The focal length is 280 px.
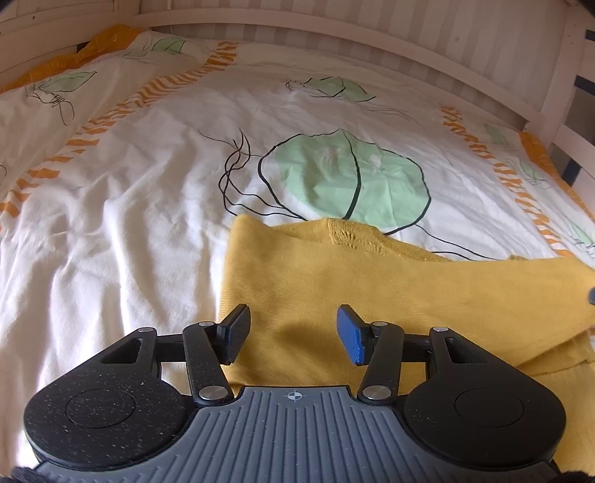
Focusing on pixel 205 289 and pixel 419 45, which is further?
pixel 419 45

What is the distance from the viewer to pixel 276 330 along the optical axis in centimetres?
16.8

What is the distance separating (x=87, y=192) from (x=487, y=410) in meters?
0.336

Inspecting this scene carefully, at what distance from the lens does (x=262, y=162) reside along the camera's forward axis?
33.8 cm

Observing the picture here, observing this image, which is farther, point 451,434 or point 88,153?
point 88,153

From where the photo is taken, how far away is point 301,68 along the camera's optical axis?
31.64 inches

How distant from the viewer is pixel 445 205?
12.56 inches

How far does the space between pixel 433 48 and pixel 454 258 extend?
3.314ft

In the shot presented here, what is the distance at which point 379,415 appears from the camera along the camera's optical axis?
52 millimetres

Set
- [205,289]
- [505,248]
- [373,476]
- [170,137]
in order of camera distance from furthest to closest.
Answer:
[170,137], [505,248], [205,289], [373,476]

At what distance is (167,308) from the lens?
0.548 ft

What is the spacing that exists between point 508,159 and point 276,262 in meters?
0.798

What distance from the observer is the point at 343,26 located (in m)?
0.751

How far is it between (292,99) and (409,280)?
0.504 meters

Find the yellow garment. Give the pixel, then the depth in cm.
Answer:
(391,297), 20.2 cm

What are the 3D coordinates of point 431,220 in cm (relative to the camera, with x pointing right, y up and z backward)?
(16.3, 3.3, -29.9)

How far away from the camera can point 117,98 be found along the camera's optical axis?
43.4cm

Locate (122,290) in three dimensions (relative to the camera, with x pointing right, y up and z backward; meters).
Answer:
(-0.121, -0.029, -0.166)
